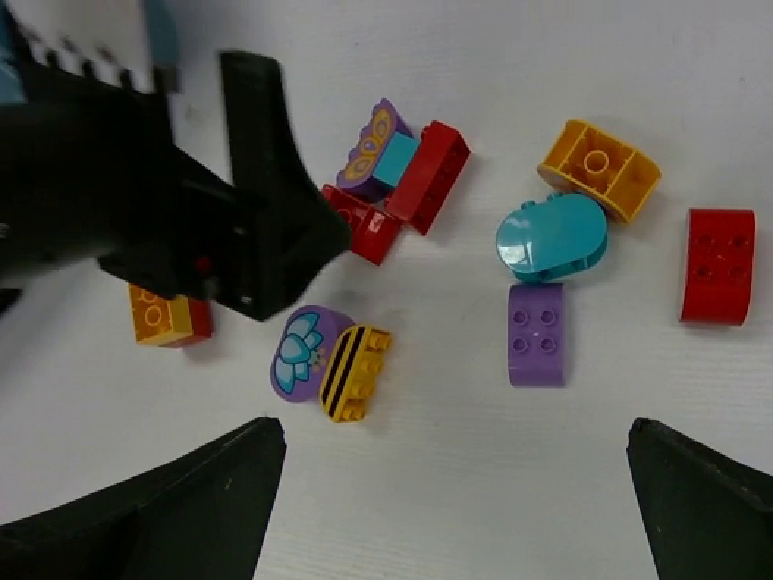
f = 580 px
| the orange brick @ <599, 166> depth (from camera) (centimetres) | 32.2 |
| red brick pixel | <717, 262> |
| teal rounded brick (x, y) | <552, 238> |
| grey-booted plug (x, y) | not in view |
